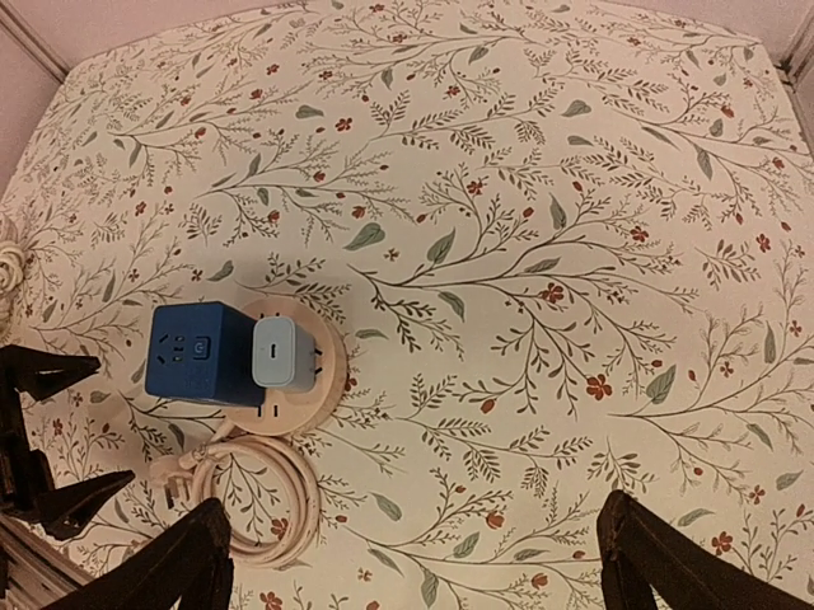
In this image, the closer of the white plug and the round cream socket disc to the gripper's fingertips is the white plug.
Horizontal side of the blue cube-shaped power socket where the fingertips appear: right
